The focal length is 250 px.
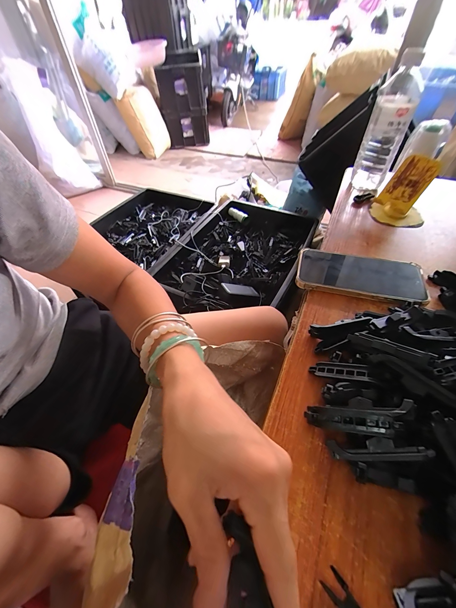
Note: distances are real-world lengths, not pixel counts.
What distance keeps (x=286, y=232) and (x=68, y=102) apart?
2115 mm

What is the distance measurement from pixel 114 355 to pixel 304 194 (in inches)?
38.85

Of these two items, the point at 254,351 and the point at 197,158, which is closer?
the point at 254,351

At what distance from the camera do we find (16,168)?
183mm

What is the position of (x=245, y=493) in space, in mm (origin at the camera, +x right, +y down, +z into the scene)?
(8, 92, 121)

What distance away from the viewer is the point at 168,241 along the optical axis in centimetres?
98.7

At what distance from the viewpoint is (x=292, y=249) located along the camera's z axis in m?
0.950

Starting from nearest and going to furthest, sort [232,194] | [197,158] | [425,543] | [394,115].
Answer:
1. [425,543]
2. [394,115]
3. [232,194]
4. [197,158]

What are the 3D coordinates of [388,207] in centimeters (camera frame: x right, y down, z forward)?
(29.9, -18.0, 46.3)

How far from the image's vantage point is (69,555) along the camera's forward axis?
10.23 inches

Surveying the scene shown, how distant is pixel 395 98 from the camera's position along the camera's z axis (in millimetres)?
447

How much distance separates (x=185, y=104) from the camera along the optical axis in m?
2.290

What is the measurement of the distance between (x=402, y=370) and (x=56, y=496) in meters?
0.396

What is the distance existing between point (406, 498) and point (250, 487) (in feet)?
0.557

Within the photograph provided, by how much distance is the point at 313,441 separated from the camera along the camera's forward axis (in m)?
0.229

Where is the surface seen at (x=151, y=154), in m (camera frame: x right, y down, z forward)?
(-0.708, -1.383, 2.293)

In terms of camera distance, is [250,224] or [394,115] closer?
[394,115]

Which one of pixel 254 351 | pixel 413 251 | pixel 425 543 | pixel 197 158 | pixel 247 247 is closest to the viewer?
pixel 425 543

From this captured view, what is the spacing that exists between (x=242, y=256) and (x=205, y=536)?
849mm

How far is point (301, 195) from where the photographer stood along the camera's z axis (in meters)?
1.064

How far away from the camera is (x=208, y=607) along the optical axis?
0.115 metres

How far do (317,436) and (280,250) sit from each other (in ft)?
2.635

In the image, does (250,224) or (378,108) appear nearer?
(378,108)
